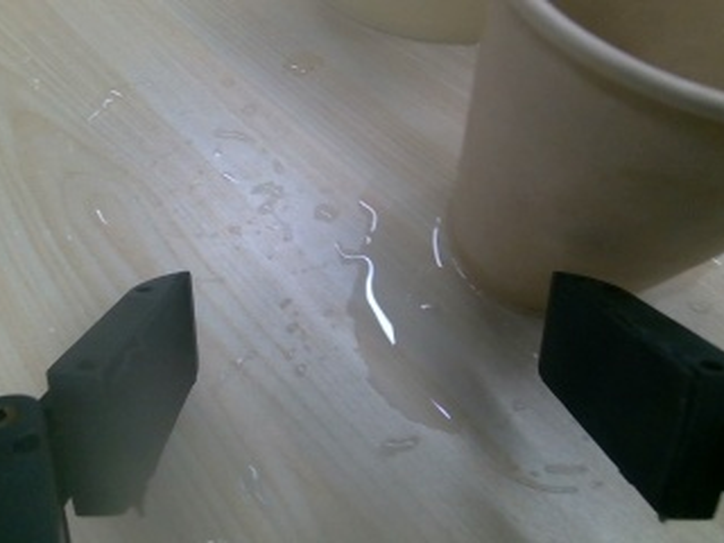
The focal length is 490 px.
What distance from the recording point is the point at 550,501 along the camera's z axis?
0.115 meters

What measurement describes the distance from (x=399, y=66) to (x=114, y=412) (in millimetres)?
154

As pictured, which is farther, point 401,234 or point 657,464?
point 401,234

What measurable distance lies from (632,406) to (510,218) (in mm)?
44

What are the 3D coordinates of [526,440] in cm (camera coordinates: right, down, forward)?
(3.9, 4.0, 12.1)

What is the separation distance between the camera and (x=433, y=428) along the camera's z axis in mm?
121

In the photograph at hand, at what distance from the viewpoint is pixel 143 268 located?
13.8cm

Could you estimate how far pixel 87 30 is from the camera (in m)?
0.183

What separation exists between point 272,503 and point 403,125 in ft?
0.393

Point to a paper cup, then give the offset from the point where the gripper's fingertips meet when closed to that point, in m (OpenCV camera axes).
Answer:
(627, 170), offset (0.038, -0.021, -0.038)

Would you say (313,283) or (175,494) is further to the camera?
(313,283)

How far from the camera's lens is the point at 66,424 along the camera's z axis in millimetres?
60

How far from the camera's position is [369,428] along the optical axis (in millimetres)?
120

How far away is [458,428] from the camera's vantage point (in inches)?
4.78

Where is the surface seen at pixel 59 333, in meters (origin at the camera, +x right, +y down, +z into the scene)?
(-0.083, 0.017, 0.128)

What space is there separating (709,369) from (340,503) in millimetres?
80

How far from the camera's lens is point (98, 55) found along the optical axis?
0.177 metres

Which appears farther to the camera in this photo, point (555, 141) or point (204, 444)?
point (204, 444)
